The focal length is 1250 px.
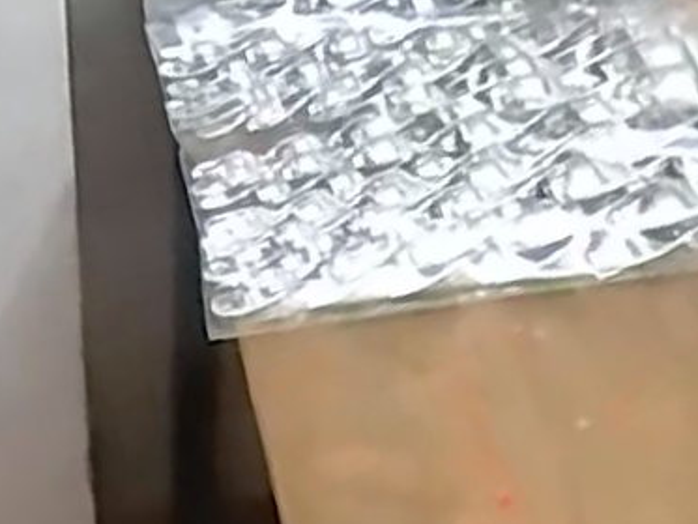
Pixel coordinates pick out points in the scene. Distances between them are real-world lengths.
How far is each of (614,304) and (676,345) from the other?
33 millimetres

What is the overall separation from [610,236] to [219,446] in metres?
0.646

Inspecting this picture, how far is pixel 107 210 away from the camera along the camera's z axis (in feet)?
3.303

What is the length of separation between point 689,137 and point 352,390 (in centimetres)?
22.6

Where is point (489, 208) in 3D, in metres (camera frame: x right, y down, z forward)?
(0.063, -0.024, 0.570)

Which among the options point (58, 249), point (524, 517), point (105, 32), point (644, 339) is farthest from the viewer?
point (105, 32)

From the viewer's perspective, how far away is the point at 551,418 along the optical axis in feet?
1.653

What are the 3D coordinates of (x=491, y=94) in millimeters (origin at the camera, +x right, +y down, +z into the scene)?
(70, -83, 625)

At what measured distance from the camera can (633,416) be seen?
20.08 inches

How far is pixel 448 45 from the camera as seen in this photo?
65.9cm

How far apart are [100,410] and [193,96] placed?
0.569 metres

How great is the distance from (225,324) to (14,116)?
0.908 ft

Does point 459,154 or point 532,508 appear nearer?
point 532,508

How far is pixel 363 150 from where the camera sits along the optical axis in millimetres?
596

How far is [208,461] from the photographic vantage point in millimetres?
1156

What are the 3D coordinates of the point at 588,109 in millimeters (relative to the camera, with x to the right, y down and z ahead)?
(118, -75, 626)

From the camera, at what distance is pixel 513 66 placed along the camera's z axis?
634 millimetres

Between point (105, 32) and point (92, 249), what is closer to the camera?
point (105, 32)

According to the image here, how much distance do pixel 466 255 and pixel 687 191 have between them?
11.4 centimetres

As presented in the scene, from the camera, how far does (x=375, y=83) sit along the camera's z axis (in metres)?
0.620

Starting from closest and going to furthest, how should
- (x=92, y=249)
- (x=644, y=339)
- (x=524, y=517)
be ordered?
(x=524, y=517), (x=644, y=339), (x=92, y=249)

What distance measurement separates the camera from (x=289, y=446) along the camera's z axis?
0.466m
